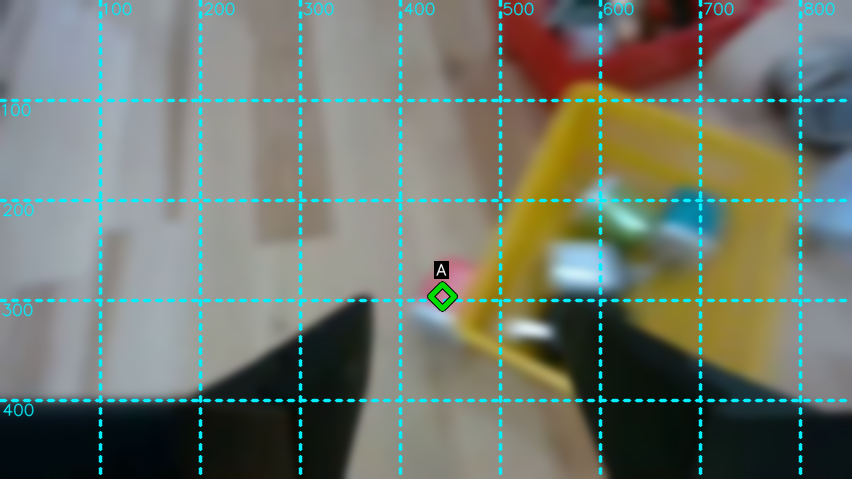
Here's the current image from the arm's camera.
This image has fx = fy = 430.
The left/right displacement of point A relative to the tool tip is 0.3 cm left.
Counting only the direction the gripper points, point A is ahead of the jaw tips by 9.0 cm.
